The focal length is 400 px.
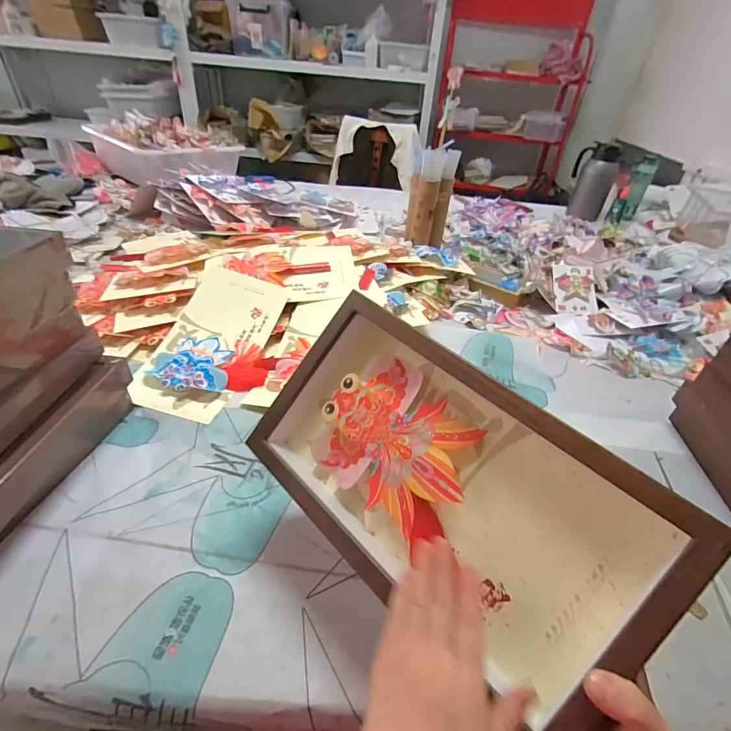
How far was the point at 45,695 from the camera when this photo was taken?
355 mm

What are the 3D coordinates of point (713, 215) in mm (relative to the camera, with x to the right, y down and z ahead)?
(1236, -531, 1412)

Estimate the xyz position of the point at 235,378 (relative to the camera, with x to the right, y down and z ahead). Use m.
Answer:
(-0.224, 0.023, 0.685)

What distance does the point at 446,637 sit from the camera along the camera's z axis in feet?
0.913

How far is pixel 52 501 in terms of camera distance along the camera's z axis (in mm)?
498

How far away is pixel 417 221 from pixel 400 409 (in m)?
0.860

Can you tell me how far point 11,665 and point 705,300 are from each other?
1.475 m

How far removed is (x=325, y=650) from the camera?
1.274ft

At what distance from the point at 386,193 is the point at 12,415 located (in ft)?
5.570

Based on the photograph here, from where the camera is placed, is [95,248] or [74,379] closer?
[74,379]

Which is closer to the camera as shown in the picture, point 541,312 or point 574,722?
point 574,722

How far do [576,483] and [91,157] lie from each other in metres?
1.953

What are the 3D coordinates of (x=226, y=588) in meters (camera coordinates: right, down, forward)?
(-0.149, 0.239, 0.427)

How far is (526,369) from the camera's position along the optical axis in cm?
79.2

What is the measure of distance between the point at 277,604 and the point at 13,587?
27.4 centimetres

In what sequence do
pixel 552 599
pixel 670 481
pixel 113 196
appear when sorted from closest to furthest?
1. pixel 552 599
2. pixel 670 481
3. pixel 113 196

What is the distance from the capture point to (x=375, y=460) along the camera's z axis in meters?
0.373

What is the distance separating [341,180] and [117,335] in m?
1.815

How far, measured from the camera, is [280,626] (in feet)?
1.325

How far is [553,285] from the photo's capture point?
1071 millimetres

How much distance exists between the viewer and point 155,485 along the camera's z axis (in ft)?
1.715

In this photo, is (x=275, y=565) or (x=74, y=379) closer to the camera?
(x=275, y=565)

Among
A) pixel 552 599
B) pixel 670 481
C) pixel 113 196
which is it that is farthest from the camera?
pixel 113 196
